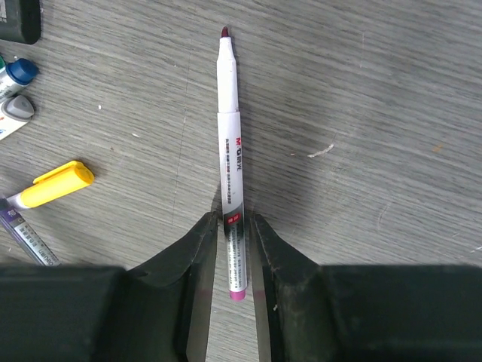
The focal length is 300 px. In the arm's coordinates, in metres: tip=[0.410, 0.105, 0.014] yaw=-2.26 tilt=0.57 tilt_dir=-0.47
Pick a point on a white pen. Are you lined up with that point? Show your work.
White pen: at (228, 107)
Going straight down, the gripper lands at: (232, 219)
Gap right in the image ≈ 0.000 m
Gap up in the image ≈ 0.055 m
Image right, in the arm's axes = (cos(yaw), sin(yaw)) = (cos(-2.26), sin(-2.26)) = (-0.636, -0.772)
Image up, in the arm's axes = (-sin(yaw), cos(yaw)) = (0.772, -0.636)
Move = gap right * image right + gap up * image up = 0.000 * (-0.636, -0.772) + 0.055 * (0.772, -0.636) = (0.042, -0.035) m
Target = tip + move = (0.410, 0.105) + (0.042, -0.035) = (0.452, 0.070) m
Length of the move = sqrt(0.042^2 + (-0.035)^2) = 0.055 m
Lined up (within 0.02 m)? 0.055 >= 0.02, so no
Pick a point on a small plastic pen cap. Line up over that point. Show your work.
Small plastic pen cap: at (72, 176)
Going straight down, the gripper lands at: (232, 219)
Gap right in the image ≈ -0.079 m
Gap up in the image ≈ 0.022 m
Image right, in the arm's axes = (cos(yaw), sin(yaw)) = (cos(-2.26), sin(-2.26)) = (-0.636, -0.772)
Image up, in the arm's axes = (-sin(yaw), cos(yaw)) = (0.772, -0.636)
Move = gap right * image right + gap up * image up = -0.079 * (-0.636, -0.772) + 0.022 * (0.772, -0.636) = (0.067, 0.047) m
Target = tip + move = (0.410, 0.105) + (0.067, 0.047) = (0.477, 0.152) m
Length of the move = sqrt(0.067^2 + 0.047^2) = 0.082 m
Lined up before moving (within 0.02 m)? 0.082 >= 0.02, so no
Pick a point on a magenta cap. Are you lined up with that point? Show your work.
Magenta cap: at (236, 296)
Going straight down, the gripper lands at: (232, 219)
Gap right in the image ≈ 0.003 m
Gap up in the image ≈ -0.043 m
Image right, in the arm's axes = (cos(yaw), sin(yaw)) = (cos(-2.26), sin(-2.26)) = (-0.636, -0.772)
Image up, in the arm's axes = (-sin(yaw), cos(yaw)) = (0.772, -0.636)
Move = gap right * image right + gap up * image up = 0.003 * (-0.636, -0.772) + (-0.043) * (0.772, -0.636) = (-0.035, 0.025) m
Target = tip + move = (0.410, 0.105) + (-0.035, 0.025) = (0.375, 0.130) m
Length of the move = sqrt((-0.035)^2 + 0.025^2) = 0.043 m
Lined up (within 0.02 m)? 0.043 >= 0.02, so no
